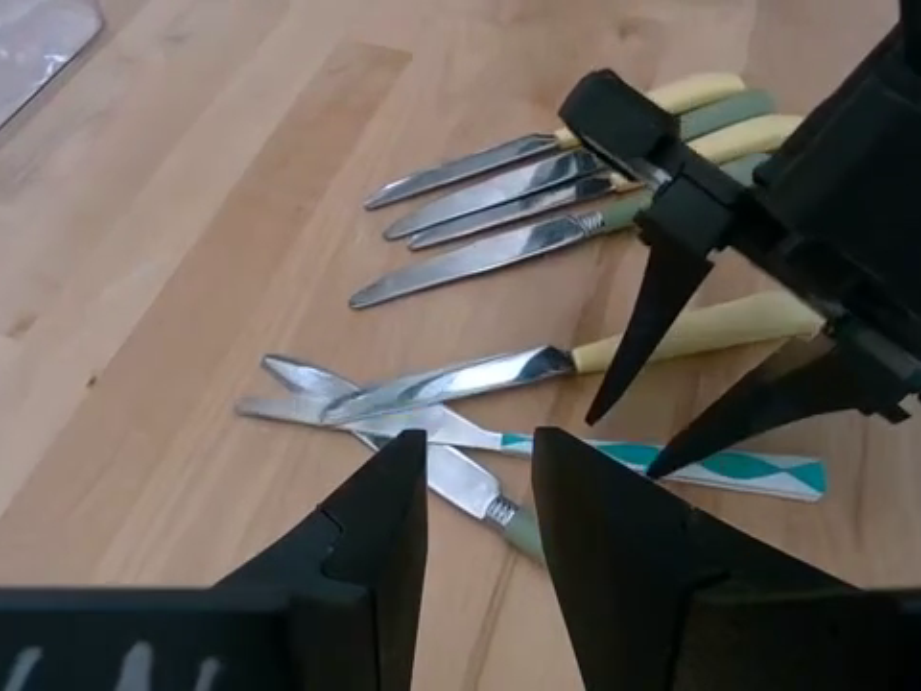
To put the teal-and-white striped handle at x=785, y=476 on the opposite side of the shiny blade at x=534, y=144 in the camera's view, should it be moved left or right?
Left.
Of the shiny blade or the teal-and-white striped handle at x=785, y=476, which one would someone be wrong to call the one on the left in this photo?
The teal-and-white striped handle.
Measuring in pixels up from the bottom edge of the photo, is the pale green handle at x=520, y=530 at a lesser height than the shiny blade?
Yes.
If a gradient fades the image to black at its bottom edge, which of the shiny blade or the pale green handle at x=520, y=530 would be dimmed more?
The pale green handle.
